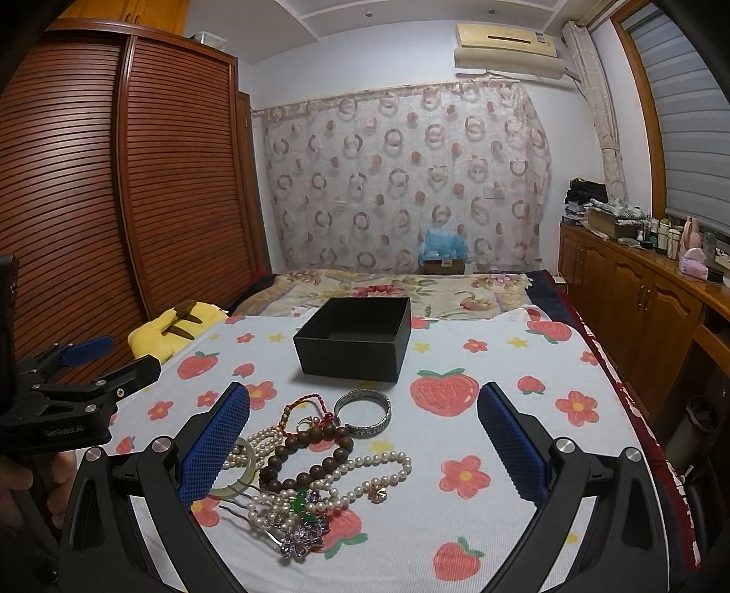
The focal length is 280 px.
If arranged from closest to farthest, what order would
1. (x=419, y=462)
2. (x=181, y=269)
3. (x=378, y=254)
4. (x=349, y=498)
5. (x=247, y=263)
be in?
1. (x=349, y=498)
2. (x=419, y=462)
3. (x=181, y=269)
4. (x=247, y=263)
5. (x=378, y=254)

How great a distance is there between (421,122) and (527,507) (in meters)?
2.26

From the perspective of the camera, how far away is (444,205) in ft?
6.58

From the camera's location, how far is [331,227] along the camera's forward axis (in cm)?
226.7

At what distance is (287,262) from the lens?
250.5 centimetres

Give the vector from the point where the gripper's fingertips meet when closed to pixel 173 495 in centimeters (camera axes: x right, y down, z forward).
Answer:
(-4.6, 0.8, -8.6)

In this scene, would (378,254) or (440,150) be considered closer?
(440,150)

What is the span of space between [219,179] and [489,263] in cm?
194.1

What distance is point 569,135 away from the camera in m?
1.44

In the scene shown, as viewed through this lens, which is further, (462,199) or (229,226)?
(462,199)

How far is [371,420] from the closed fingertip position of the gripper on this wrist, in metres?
0.17

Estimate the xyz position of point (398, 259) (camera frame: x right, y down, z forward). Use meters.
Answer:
(0.280, -0.390, 2.256)

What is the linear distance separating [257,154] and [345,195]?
2.998ft

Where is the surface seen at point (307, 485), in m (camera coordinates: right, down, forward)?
(-0.048, 0.152, 0.202)

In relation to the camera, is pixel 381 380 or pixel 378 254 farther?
pixel 378 254

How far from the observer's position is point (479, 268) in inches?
82.12

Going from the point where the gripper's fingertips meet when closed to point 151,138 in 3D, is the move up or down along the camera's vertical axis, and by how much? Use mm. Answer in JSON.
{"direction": "up", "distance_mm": 680}

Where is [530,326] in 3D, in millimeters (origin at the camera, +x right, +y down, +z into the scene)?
(269, 30, 396)

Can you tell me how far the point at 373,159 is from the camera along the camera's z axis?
1.96m

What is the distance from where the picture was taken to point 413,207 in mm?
2063

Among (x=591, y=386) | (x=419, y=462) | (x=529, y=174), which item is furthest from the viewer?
(x=529, y=174)

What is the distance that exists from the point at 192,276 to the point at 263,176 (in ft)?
5.14

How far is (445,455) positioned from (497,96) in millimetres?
2339

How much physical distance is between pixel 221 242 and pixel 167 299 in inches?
16.39

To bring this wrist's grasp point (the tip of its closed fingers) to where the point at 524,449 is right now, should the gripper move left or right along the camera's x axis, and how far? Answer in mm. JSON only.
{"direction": "right", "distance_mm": 46}

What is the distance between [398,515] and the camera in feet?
0.57

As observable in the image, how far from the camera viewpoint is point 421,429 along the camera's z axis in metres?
0.26
